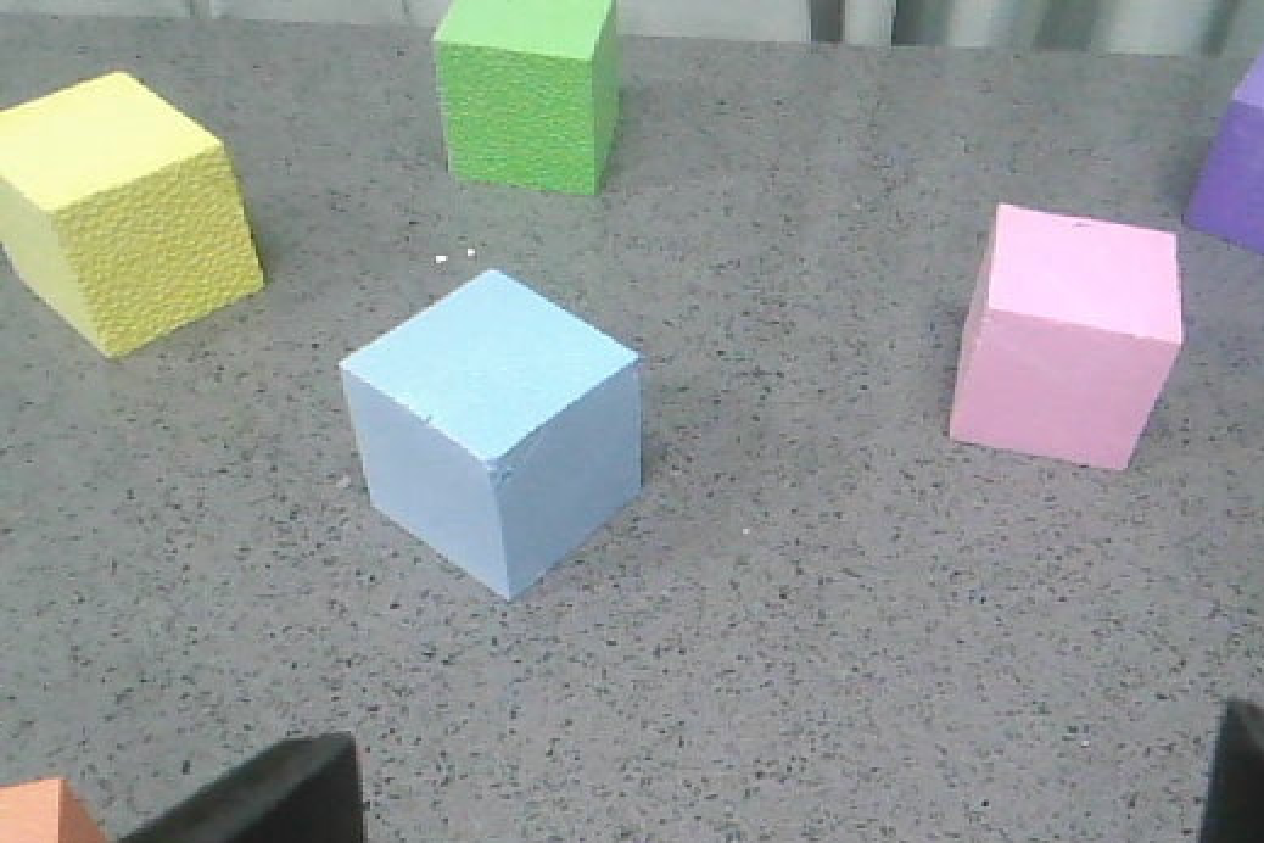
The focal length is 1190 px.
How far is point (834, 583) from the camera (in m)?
0.374
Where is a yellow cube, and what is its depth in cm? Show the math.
Location: (122, 205)
Edge pixels: (74, 85), (161, 331)
Size in the image = √((161 − 74)² + (331 − 85)²) = 261 px
Real size ≈ 8.6 cm
Distance = focal length × real size / size in the image = 1190 × 8.6 / 261 = 39.2 cm
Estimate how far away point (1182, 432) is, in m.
0.434
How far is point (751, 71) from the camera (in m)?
0.577
